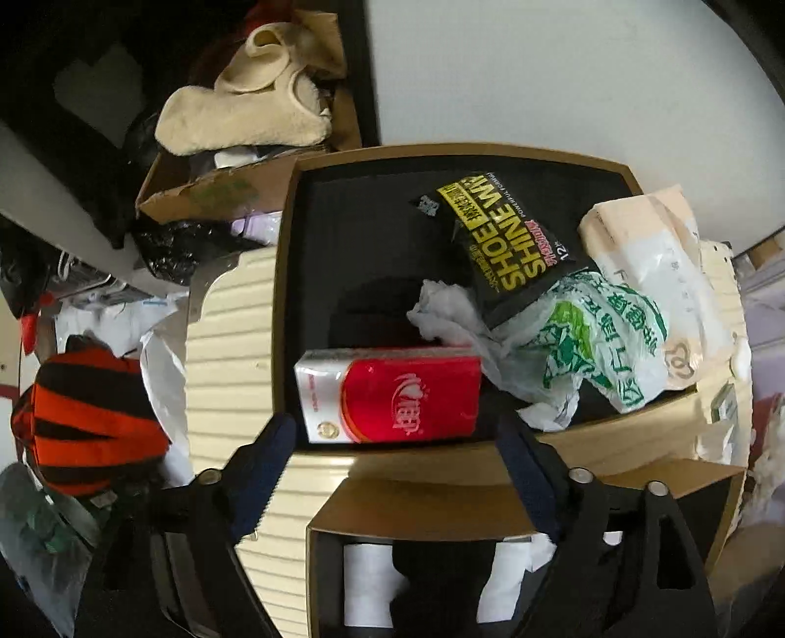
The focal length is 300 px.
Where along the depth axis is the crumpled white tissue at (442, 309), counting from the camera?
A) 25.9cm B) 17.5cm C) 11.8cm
B
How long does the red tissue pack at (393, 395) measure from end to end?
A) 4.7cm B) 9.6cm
B
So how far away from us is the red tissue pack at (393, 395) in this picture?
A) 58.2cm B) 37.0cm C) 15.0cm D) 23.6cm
C
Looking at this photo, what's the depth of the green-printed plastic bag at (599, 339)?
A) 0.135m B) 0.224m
A
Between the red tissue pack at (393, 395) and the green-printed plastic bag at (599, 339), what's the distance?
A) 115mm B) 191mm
A
